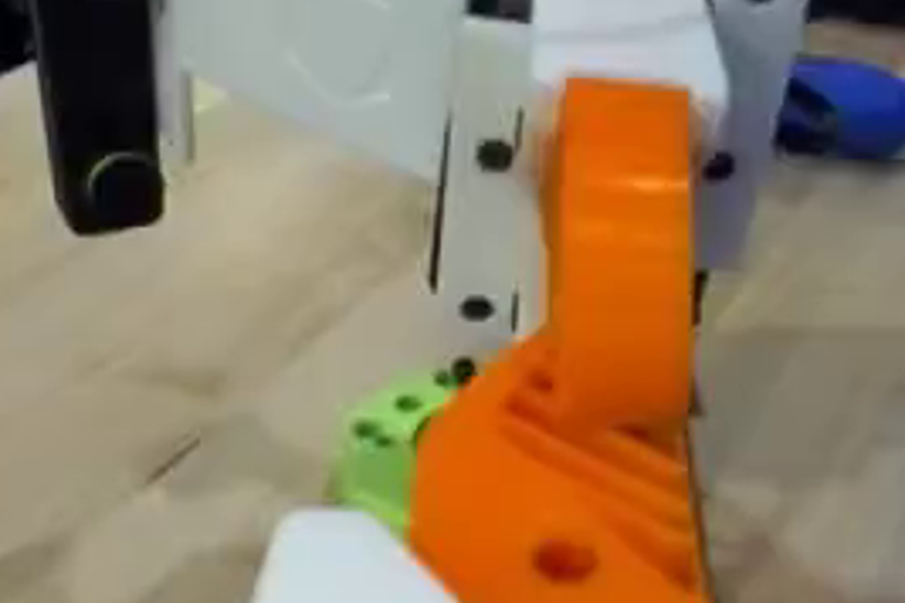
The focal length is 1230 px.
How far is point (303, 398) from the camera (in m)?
0.47
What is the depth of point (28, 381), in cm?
47.3
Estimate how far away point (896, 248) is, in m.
0.57
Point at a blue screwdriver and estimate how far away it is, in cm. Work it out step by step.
Position in the image: (859, 113)
Edge pixels: (864, 161), (877, 70)
Span in pixels = sqrt((877 - 864)^2 + (161 - 70)^2) = 92 px
True span ≈ 4.5 cm
Distance = focal length * true span / span in pixels = 1230 * 4.5 / 92 = 60.2 cm
